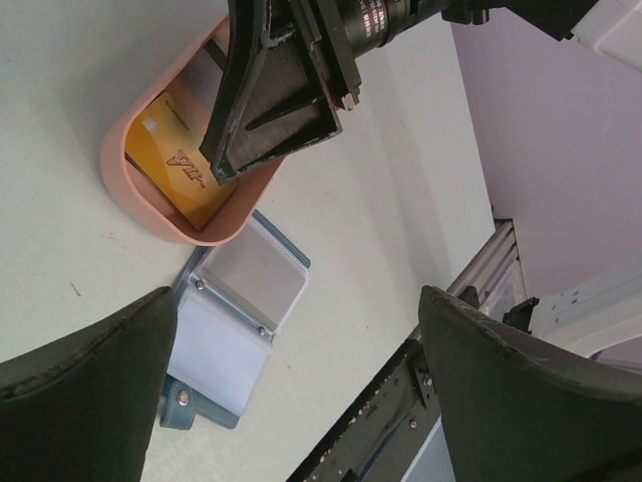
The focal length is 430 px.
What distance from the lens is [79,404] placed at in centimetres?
8.1

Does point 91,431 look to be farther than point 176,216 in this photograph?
No

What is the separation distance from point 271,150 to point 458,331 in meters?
0.182

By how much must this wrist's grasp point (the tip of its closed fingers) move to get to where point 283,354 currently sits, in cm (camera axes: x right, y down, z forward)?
(-2.5, 8.3, 23.2)

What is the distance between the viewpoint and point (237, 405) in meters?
0.327

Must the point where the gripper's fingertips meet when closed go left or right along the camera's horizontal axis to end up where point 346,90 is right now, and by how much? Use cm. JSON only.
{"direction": "right", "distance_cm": 2.3}

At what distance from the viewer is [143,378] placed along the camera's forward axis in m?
0.114

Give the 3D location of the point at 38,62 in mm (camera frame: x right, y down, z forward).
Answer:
(-167, -105, 245)

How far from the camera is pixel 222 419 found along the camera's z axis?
0.319 metres

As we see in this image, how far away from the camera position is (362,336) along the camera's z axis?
46.5 cm

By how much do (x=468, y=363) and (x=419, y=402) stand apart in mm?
472

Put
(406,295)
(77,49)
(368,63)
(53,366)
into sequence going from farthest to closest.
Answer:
(406,295)
(368,63)
(77,49)
(53,366)

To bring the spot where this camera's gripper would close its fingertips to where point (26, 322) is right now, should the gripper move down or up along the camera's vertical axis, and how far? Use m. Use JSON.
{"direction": "down", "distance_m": 0.028}

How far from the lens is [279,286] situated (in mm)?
359

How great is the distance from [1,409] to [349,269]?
401mm

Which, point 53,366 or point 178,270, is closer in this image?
point 53,366

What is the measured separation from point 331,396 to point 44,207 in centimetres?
30.4

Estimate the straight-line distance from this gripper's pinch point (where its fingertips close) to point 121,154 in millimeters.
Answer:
156

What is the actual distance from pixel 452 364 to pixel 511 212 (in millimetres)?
751

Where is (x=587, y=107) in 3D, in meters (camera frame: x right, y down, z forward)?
(0.395, -0.198, 0.656)

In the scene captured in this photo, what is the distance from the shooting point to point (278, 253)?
0.360 metres

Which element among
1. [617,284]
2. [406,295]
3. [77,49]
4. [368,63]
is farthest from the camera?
[406,295]

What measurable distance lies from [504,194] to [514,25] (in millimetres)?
275

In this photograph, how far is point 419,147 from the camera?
570mm

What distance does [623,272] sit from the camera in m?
0.400

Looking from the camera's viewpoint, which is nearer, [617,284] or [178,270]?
[178,270]

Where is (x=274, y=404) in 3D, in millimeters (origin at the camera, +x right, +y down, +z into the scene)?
(-41, 141, 371)
